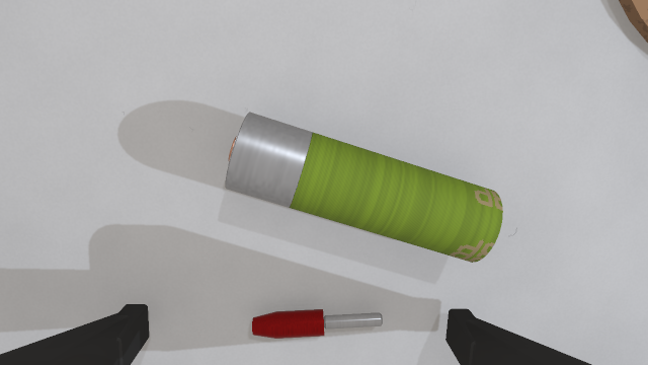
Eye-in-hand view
whether the battery seen at (x=362, y=189) is farther from the viewer than the plug seen at (x=309, y=322)
=> No
whether the spot at (x=582, y=354) is farther from the viewer than the spot at (x=394, y=173)
=> Yes
whether the spot at (x=249, y=127) is farther from the viewer than the spot at (x=567, y=217)
=> No
Is the spot at (x=19, y=78) out past 7.5 centimetres from the camera?
=> Yes
What's the depth to the spot at (x=327, y=100)? No need to be exact. Write numbers in words.
=> Eleven centimetres
